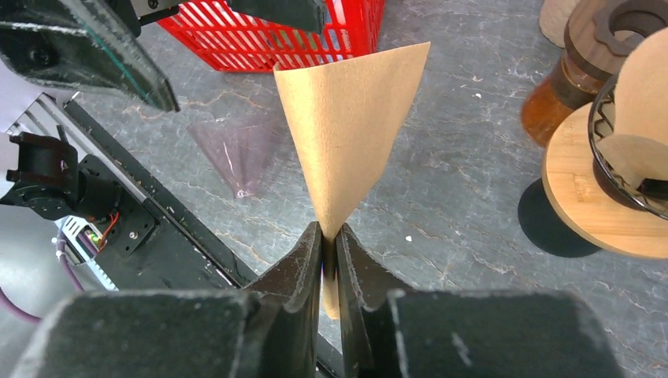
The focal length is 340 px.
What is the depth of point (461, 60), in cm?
44.8
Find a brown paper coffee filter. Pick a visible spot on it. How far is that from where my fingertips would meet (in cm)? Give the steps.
Where the fingertips would meet: pixel (328, 230), depth: about 14.9 cm
Brown paper coffee filter: pixel (634, 149), depth: about 16.6 cm
Ahead = object depth - fingertip depth = 16.6 - 14.9 = 1.7 cm
Right of the fingertips: about 15.2 cm
Down from the fingertips: about -3.8 cm
Distance = sqrt(ahead^2 + right^2 + down^2) = sqrt(1.7^2 + 15.2^2 + (-3.8)^2) = 15.8 cm
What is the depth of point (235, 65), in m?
0.51
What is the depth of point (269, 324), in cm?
4.1
